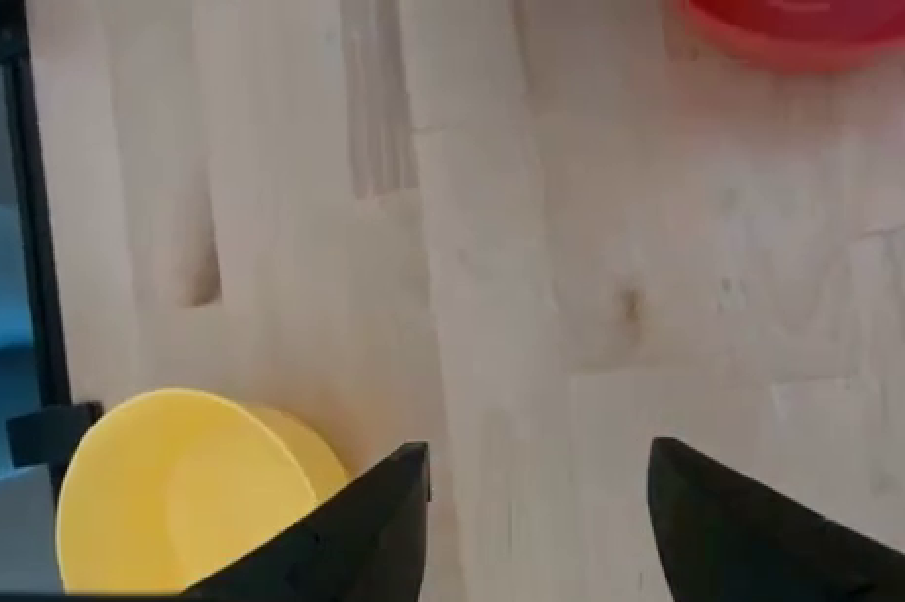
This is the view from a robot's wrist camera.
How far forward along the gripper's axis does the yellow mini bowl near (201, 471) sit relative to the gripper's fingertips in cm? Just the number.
14.4
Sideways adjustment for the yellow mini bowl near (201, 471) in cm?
12.8 to the left
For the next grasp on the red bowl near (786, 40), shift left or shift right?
right
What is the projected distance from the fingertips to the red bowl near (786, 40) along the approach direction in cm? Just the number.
11.3
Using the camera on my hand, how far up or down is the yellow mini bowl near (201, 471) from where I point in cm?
8.7 down
